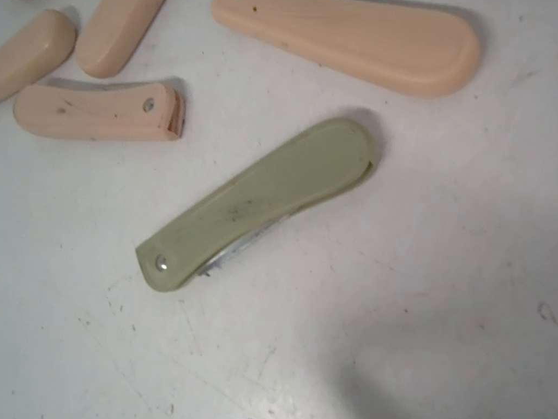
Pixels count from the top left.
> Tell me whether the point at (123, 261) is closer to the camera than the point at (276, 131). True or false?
false
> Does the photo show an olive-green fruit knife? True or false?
true
